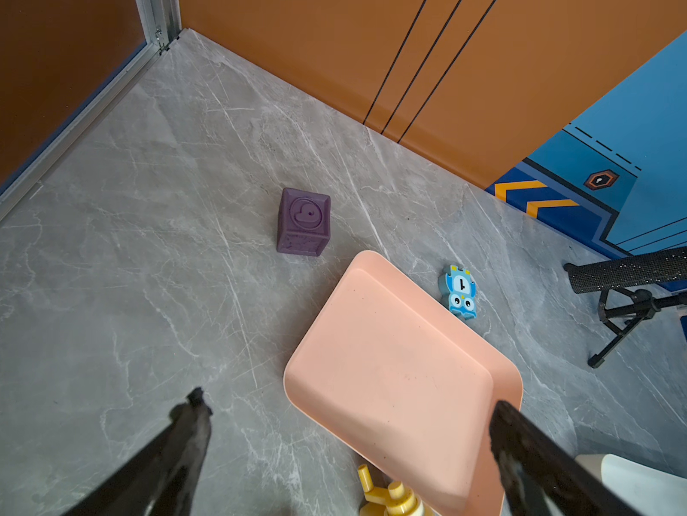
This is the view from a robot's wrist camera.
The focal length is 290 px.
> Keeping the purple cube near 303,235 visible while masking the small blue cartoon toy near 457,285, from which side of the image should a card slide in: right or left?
right
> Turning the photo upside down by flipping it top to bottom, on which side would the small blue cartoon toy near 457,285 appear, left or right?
right
